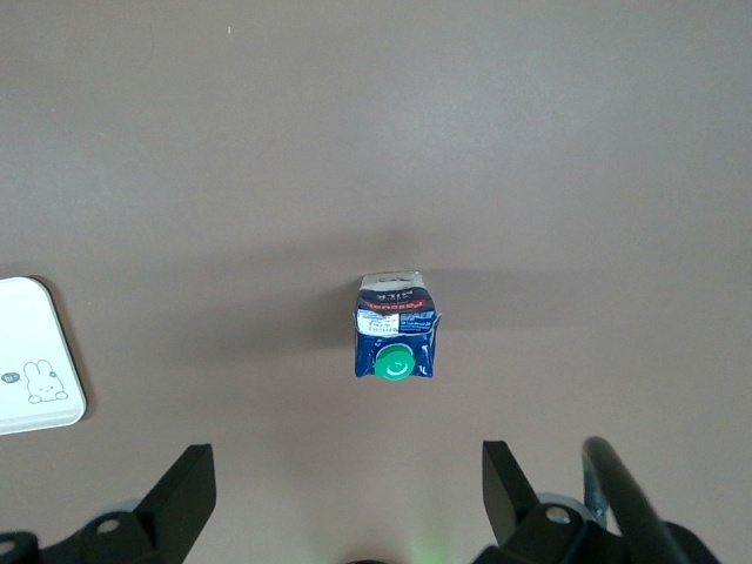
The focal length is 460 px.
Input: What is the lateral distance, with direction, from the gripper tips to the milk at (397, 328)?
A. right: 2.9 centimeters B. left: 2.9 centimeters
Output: A. right: 2.9 centimeters
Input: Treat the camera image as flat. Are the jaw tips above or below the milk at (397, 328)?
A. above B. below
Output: B. below
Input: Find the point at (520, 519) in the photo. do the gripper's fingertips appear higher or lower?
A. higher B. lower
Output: A. higher
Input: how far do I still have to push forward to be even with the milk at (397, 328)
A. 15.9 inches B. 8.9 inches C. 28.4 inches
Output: B. 8.9 inches
